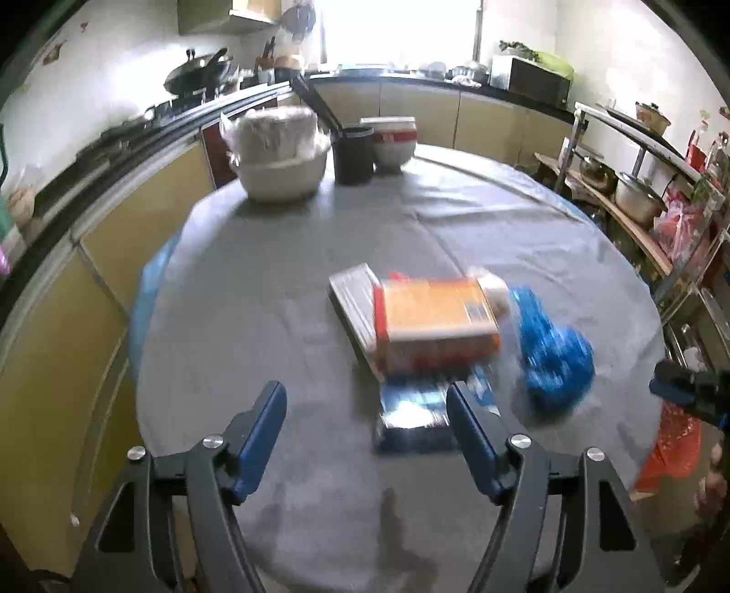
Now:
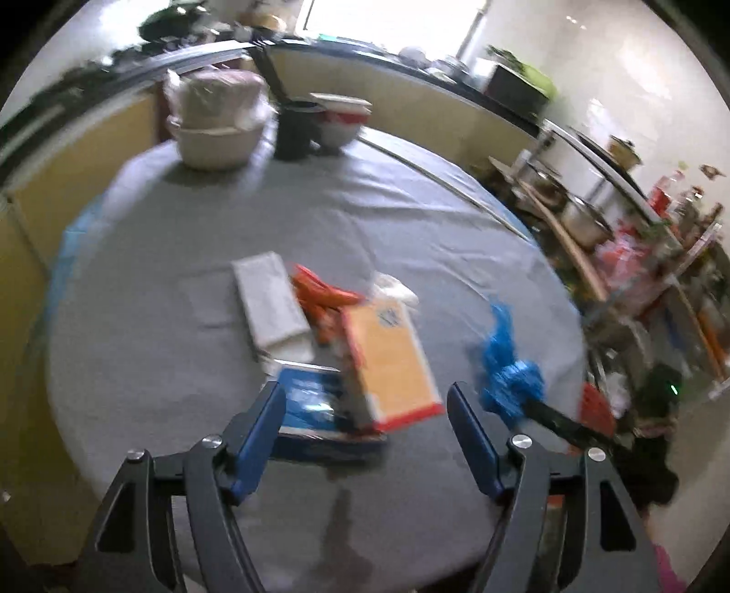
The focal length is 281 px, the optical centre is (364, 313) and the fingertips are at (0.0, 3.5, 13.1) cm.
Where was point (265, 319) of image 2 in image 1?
[370, 325]
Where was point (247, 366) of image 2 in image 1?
[357, 372]
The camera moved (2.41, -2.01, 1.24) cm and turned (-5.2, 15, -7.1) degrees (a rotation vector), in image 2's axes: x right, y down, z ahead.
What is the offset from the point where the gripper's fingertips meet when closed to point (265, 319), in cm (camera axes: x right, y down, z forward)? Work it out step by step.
Match in image 1: (370, 325)
Lens distortion: too large to triangulate
Estimated depth ≈ 23.1 cm
Right of the camera ≈ -8.5 cm
Down from the camera ≈ 0.5 cm
Offset = (right, down, depth) - fingertips = (-8.5, 0.5, 23.1) - (0.0, 3.5, 13.1) = (-8.5, -3.0, 10.0) cm
Is that point where the fingertips would close? no
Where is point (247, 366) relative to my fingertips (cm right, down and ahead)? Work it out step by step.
Match in image 1: (357, 372)
Lens distortion: too large to triangulate
Estimated depth ≈ 22.4 cm
Right of the camera ≈ -10.0 cm
Down from the camera ≈ 4.6 cm
Offset = (right, down, depth) - fingertips = (-10.0, 4.6, 22.4) - (0.0, 3.5, 13.1) = (-10.0, 1.1, 9.3) cm
Is that point where the fingertips would close? no
